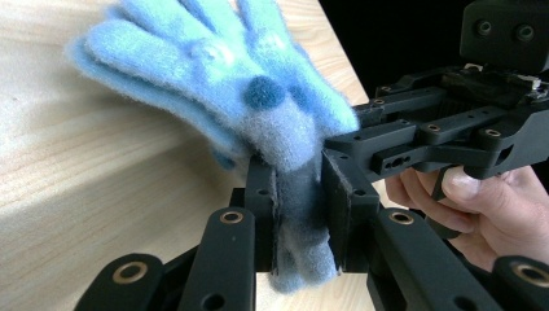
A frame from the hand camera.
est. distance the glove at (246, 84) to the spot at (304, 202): 42mm
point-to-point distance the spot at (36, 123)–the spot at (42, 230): 36mm
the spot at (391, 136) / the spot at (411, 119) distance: 60mm
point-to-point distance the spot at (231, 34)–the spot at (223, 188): 79mm
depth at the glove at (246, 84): 90mm
